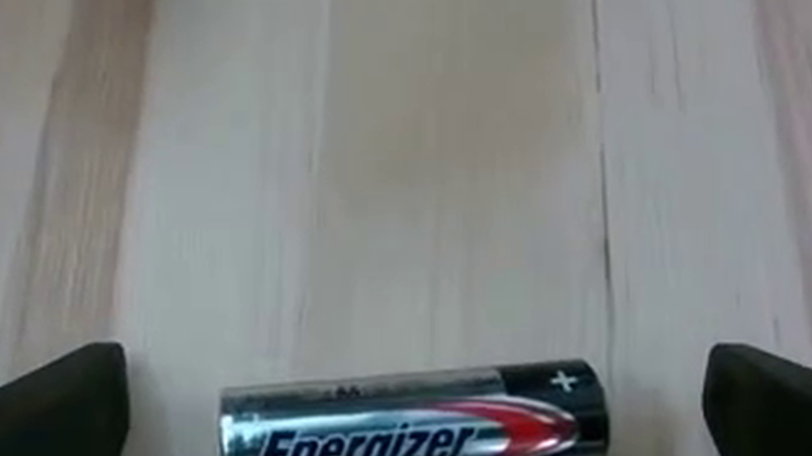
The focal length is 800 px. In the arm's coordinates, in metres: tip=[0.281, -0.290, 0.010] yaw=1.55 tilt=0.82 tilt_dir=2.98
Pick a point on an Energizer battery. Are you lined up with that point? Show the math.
Energizer battery: pixel (512, 420)
Where the gripper would land if lowered straight down: (410, 386)
Gap right in the picture ≈ 0.012 m
Gap up in the picture ≈ -0.006 m
Picture right, in the arm's axes = (cos(yaw), sin(yaw)) = (cos(1.55), sin(1.55)) = (0.021, 1.000)
Picture up, in the arm's axes = (-sin(yaw), cos(yaw)) = (-1.000, 0.021)
Move = gap right × picture right + gap up × picture up = 0.012 × (0.021, 1.000) + (-0.006) × (-1.000, 0.021) = (0.006, 0.012) m
New position = tip + move = (0.281, -0.290) + (0.006, 0.012) = (0.287, -0.278) m
Distance to move = √(0.006² + 0.012²) = 0.013 m
Lined up (within 0.02 m)? 0.013 < 0.02, so yes
